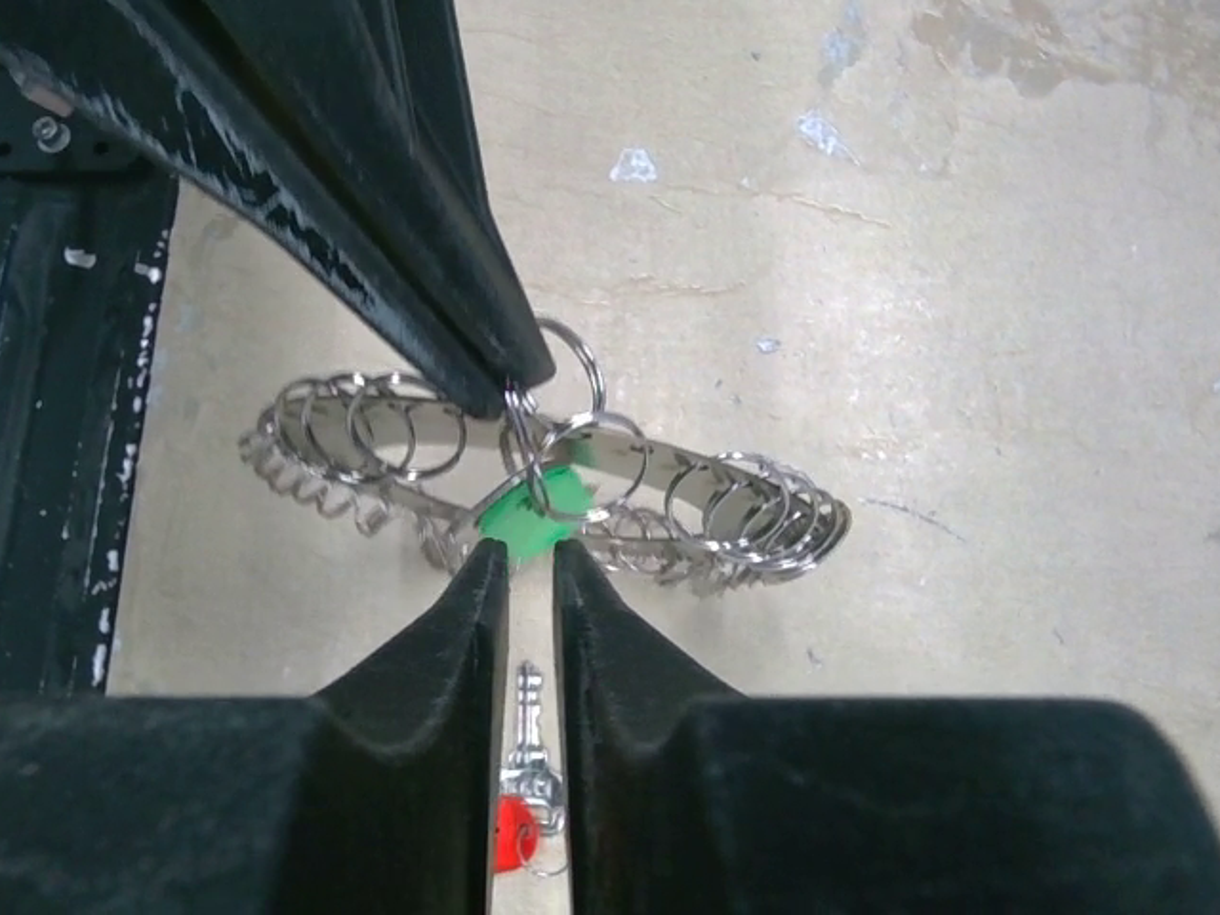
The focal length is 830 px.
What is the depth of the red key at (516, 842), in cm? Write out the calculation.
True size ≈ 2.1 cm
Edge pixels: (516, 797), (516, 868)
Size in pixels = 868 - 797 = 71 px
Depth = focal length · true size / size in pixels = 830 · 2.1 / 71 = 24.5 cm
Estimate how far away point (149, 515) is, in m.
0.294
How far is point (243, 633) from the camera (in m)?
0.282
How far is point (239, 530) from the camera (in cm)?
29.0
